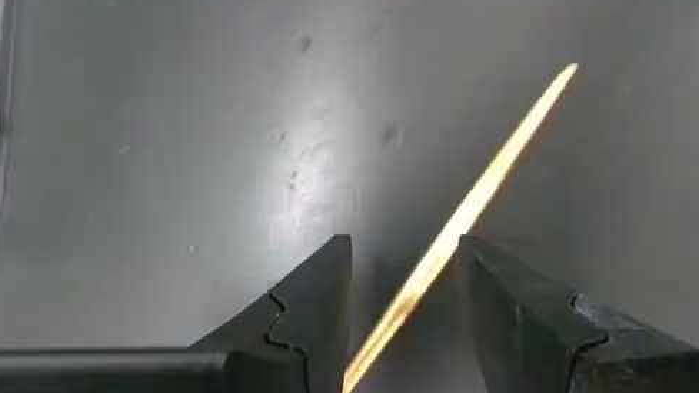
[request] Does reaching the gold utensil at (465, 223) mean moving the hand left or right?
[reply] right
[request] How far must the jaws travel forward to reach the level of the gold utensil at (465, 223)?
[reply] roughly 41 mm
